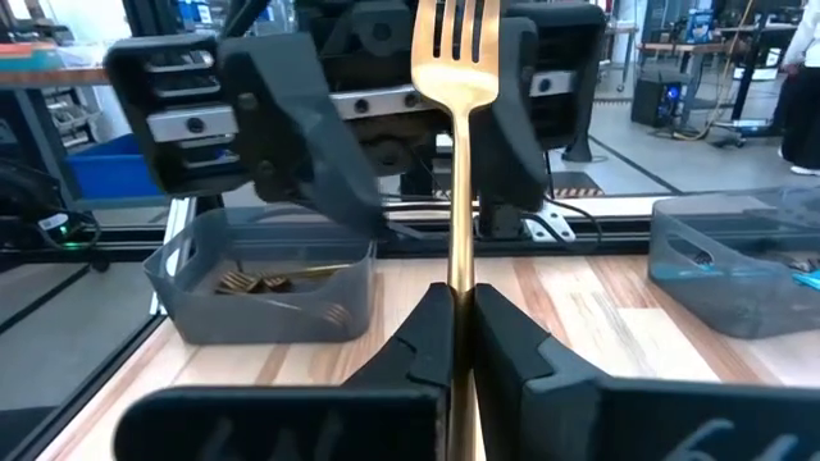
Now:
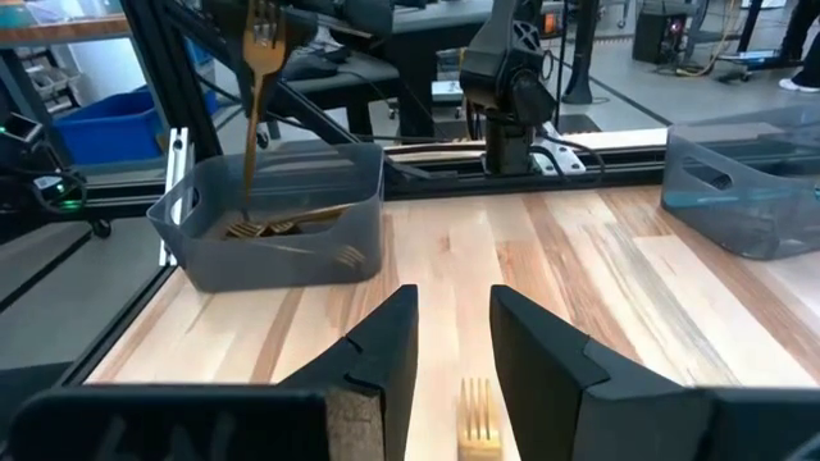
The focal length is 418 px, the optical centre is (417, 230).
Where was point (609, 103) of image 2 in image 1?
[607, 161]
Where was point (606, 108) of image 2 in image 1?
[605, 166]
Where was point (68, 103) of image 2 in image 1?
[85, 138]
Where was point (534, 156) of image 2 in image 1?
[526, 222]
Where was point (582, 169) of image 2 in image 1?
[571, 237]
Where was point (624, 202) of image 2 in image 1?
[613, 272]
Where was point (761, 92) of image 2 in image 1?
[756, 158]
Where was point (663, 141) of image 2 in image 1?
[650, 213]
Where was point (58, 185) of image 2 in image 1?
[61, 226]
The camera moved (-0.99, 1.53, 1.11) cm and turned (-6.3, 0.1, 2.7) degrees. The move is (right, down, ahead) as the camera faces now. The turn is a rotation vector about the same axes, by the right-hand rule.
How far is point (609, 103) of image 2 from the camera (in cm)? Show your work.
In image 1: (607, 161)
Lens distortion: small
Without the rotation = (607, 161) rotated by (6.3, -0.1, -2.7) degrees = (606, 104)
Parallax in x = 606 - 609 = -3 px, too small to triangulate
Depth by eye ~ 336.6 cm
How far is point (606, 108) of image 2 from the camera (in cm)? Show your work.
In image 1: (605, 166)
Lens distortion: small
Without the rotation = (605, 166) rotated by (6.3, -0.1, -2.7) degrees = (604, 109)
Parallax in x = 604 - 606 = -2 px, too small to triangulate
Depth by eye ~ 327.7 cm
